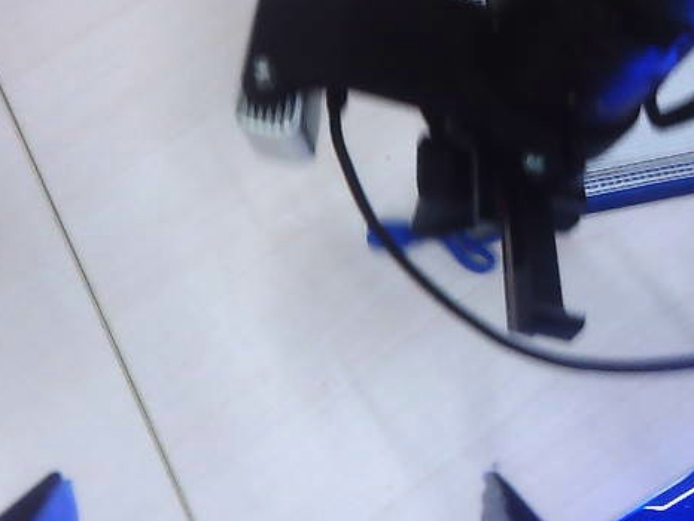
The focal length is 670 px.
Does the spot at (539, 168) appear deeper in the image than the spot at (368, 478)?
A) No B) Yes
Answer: A
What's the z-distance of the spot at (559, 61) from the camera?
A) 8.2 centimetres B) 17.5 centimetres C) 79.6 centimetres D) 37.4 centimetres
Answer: B
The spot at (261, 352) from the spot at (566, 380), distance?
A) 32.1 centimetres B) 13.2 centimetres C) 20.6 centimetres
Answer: B
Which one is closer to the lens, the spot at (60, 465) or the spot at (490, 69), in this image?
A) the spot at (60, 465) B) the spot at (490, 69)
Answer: B
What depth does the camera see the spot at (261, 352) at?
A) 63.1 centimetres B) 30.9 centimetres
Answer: B
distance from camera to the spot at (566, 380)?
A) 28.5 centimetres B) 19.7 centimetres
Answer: A
